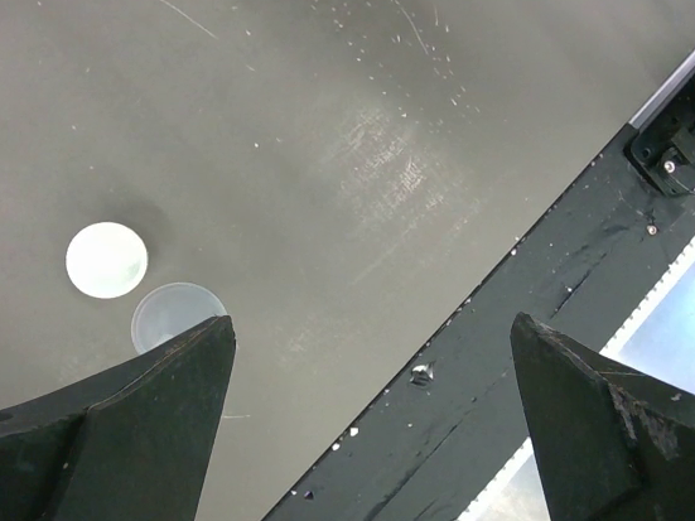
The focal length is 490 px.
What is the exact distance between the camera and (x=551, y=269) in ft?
1.288

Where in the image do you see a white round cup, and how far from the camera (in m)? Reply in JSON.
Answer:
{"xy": [106, 260], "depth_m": 0.309}

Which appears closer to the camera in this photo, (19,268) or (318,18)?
(19,268)

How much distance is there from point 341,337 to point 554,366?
261mm

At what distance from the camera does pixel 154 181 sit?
34.0cm

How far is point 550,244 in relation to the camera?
392 mm

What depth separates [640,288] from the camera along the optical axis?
40.7 cm

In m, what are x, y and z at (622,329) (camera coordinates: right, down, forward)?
(0.233, 0.059, 0.405)

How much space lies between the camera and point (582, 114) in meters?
0.396

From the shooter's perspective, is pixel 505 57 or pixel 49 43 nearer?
pixel 49 43

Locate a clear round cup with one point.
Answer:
[174,314]

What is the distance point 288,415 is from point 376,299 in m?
0.106

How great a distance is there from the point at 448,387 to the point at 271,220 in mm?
185

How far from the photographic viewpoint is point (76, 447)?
0.241ft

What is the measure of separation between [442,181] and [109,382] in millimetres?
317

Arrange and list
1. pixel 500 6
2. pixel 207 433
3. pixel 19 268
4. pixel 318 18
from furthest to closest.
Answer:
pixel 500 6
pixel 318 18
pixel 19 268
pixel 207 433

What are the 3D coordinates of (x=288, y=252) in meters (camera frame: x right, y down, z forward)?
(-0.042, -0.005, 0.357)

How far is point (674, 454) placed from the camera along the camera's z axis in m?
0.066

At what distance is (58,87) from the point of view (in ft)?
1.078

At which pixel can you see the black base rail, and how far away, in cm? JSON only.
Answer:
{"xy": [487, 377], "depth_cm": 38.4}
